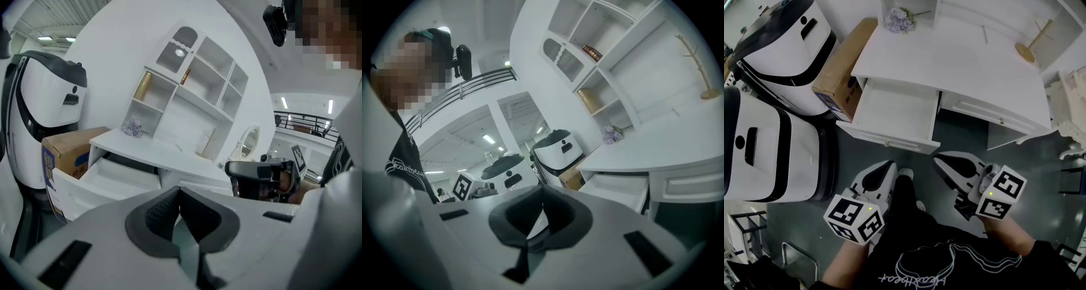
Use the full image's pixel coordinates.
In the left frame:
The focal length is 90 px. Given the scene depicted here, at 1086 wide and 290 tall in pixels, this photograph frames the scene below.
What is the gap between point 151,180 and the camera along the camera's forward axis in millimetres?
521

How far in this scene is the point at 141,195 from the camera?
0.261 feet

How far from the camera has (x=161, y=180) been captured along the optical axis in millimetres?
519

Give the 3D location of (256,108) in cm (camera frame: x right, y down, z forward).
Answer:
(133.7, -63.1, 136.5)

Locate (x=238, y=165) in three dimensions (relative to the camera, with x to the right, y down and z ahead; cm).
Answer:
(9.5, 3.3, 14.2)

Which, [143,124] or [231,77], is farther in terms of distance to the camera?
[231,77]

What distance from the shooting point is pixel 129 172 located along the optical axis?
0.47 meters

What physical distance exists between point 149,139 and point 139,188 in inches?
17.29

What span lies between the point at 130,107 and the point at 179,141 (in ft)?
2.05

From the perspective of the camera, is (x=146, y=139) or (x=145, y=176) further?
(x=146, y=139)

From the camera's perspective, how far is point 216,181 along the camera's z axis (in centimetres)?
58.4

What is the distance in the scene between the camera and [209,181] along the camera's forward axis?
56.2 centimetres

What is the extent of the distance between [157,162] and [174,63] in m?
0.73

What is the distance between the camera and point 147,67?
1.778 feet

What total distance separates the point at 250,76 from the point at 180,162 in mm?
1771

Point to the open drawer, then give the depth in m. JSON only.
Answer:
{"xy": [110, 176], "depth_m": 0.427}

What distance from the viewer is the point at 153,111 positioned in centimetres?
88.3

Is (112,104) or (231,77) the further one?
(231,77)
